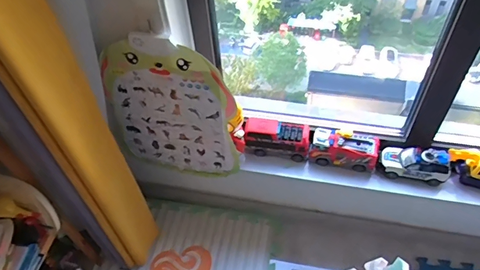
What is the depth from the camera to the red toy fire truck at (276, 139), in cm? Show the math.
Edge pixels: (244, 134), (310, 144)
Real span across the line of sight ≈ 20.1 cm
Span in the image = √((310 − 244)² + (144 − 134)²) = 67 px
Focal length ≈ 400 px
Depth = focal length × real span / span in the image = 400 × 20.1 / 67 = 120.0 cm
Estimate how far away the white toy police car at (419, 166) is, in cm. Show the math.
Edge pixels: (379, 159), (451, 170)
Real span across the line of sight ≈ 20.4 cm
Span in the image = √((451 − 379)² + (170 − 159)²) = 73 px
Depth = focal length × real span / span in the image = 400 × 20.4 / 73 = 111.8 cm
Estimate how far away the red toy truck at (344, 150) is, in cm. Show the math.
Edge pixels: (310, 145), (378, 156)
Real span across the line of sight ≈ 20.1 cm
Span in the image = √((378 − 310)² + (156 − 145)²) = 69 px
Depth = focal length × real span / span in the image = 400 × 20.1 / 69 = 116.5 cm
